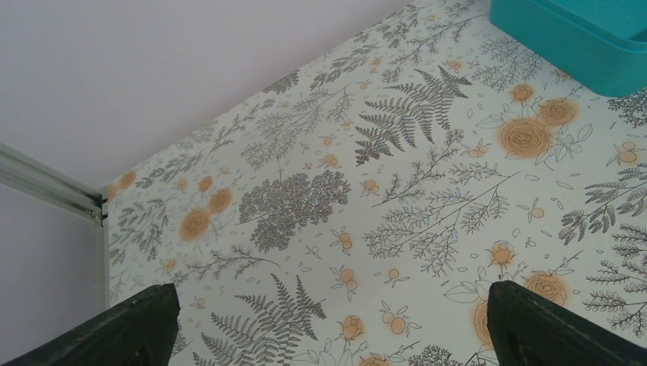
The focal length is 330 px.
if the hand moves 6 inches straight ahead, does it still fall short of the floral-patterned table cover seen at column 425, row 171
Answer yes or no. Answer: Yes
How far does the floral-patterned table cover seen at column 425, row 171 sit to either side of the jaws? Reply in plain English. Answer: 4 inches right, approximately.
